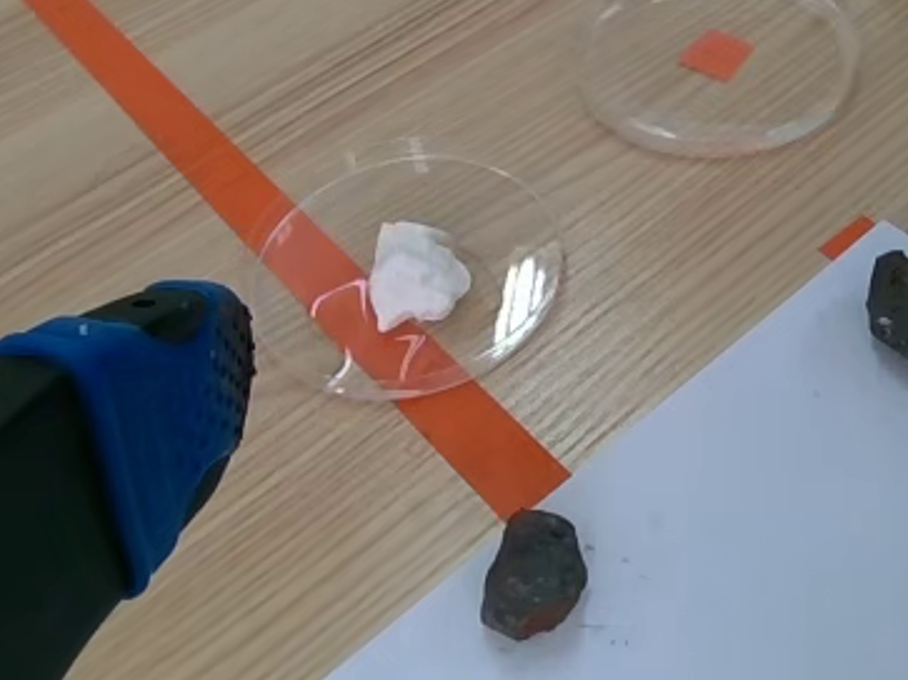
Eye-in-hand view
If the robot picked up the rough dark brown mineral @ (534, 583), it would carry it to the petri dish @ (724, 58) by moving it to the right in the frame.
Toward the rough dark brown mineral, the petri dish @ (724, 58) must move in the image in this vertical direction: down.
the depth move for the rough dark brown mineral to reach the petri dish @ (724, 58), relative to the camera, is farther
